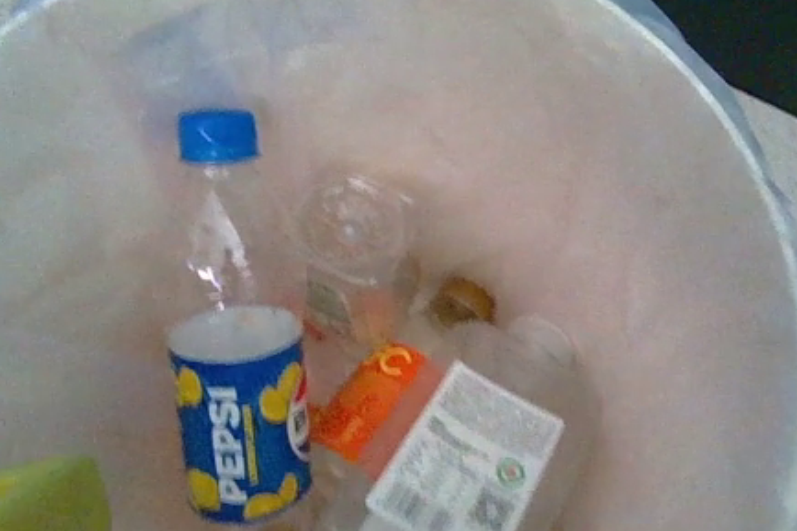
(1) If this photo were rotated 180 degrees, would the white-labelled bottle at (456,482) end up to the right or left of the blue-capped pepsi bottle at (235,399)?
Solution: left
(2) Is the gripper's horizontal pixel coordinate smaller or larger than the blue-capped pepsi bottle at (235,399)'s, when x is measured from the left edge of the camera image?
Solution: larger
